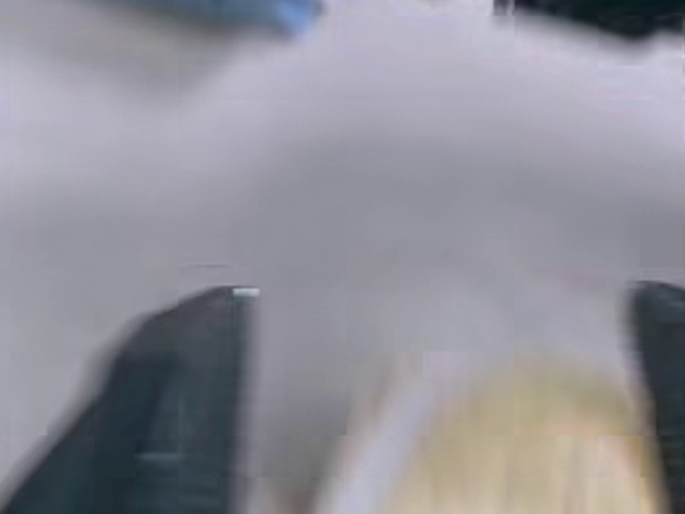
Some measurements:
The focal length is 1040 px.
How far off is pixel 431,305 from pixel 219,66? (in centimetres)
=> 15.3
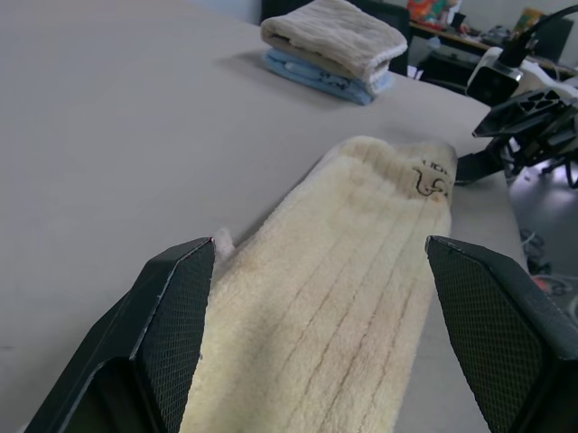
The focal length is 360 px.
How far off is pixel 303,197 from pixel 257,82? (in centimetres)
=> 27.4
